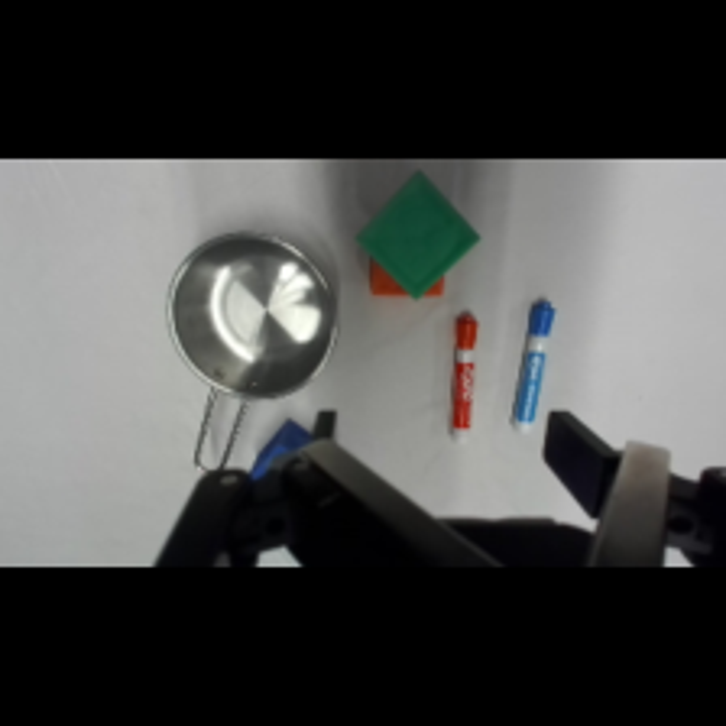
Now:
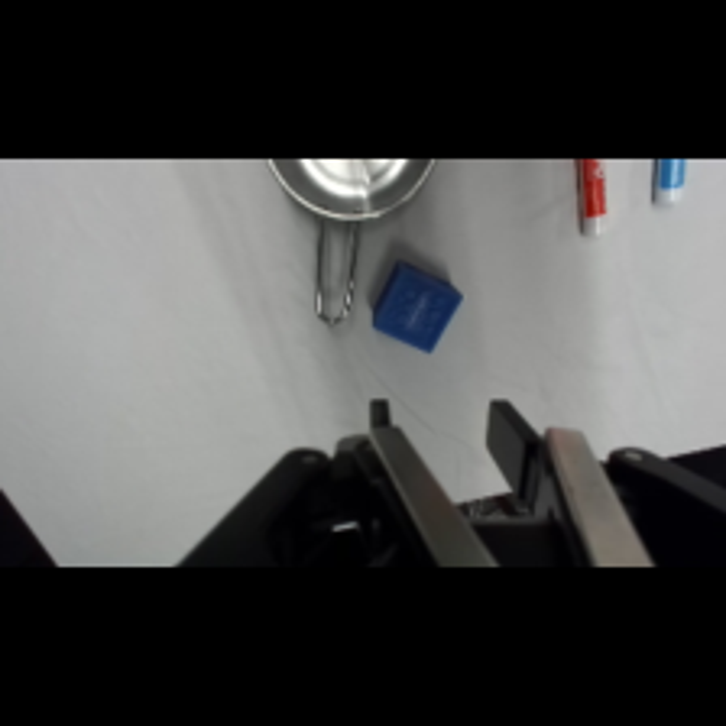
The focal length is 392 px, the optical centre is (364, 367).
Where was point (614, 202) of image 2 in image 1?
[478, 419]
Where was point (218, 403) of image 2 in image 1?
[88, 507]
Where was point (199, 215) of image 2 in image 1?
[106, 343]
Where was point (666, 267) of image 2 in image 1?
[517, 475]
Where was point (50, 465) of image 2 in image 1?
out of view
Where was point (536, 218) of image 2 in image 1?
[414, 414]
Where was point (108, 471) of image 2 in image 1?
out of view
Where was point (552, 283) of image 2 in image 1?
[421, 468]
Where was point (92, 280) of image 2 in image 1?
out of view
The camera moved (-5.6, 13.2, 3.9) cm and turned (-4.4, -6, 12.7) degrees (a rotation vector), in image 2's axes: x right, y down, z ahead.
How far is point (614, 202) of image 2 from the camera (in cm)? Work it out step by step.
In image 1: (478, 419)
Lens distortion: small
Without the rotation = (478, 419) rotated by (4.4, 6, -12.7) degrees = (529, 358)
Shift in y = 358 - 202 = 156 px
Pixels from centre = 358 - 367 = -9 px
Depth = (focal length × move down - pixels from centre × move ahead) / shift = (392 × 13.2 - (-9) × 3.9) / 156 = (5174.4 - (-35.1)) / 156 = 5209.5 / 156 = 33.4 cm
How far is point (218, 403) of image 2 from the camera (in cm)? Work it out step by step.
In image 1: (88, 507)
Lens distortion: small
Without the rotation = (88, 507) rotated by (4.4, 6, -12.7) degrees = (182, 514)
Shift in y = 514 - 403 = 111 px
Pixels from centre = 514 - 367 = 147 px
Depth = (focal length × move down - pixels from centre × move ahead) / shift = (392 × 13.2 - 147 × 3.9) / 111 = (5174.4 - 573.3) / 111 = 4601.1 / 111 = 41.5 cm
